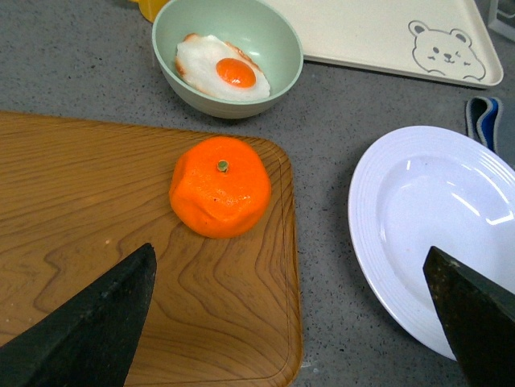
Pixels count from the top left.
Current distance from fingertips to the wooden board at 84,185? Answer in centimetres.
It's 21cm.
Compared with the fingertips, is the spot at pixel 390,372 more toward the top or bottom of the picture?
The spot at pixel 390,372 is nearer the bottom of the picture than the fingertips.
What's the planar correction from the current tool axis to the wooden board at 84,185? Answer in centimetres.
Move 14cm to the left and 5cm down.
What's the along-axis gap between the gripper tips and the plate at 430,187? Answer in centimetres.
Something like 21cm.
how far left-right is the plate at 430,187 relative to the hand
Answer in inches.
That's 6in to the right.
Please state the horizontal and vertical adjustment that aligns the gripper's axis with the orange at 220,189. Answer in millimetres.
Shift 34mm to the left and 34mm down.
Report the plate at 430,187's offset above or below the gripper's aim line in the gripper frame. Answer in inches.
It's 3in down in the gripper's frame.
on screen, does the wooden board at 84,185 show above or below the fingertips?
In the image, the wooden board at 84,185 is above the fingertips.
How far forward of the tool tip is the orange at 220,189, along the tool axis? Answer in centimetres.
Still 11cm.
